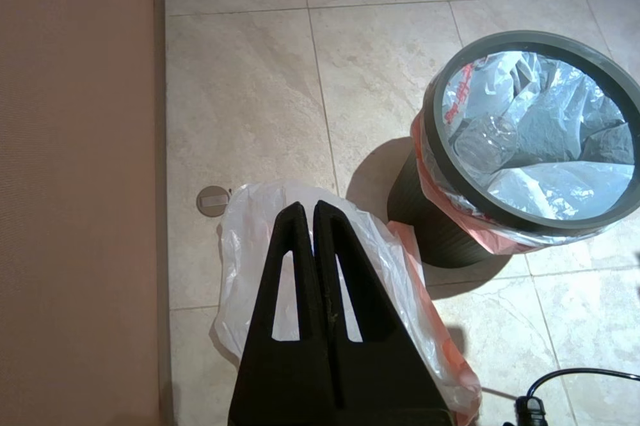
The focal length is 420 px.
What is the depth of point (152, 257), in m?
0.601
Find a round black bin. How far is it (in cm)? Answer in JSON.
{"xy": [449, 248], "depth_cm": 62.9}
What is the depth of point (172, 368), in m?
0.631
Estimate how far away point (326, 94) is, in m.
0.843
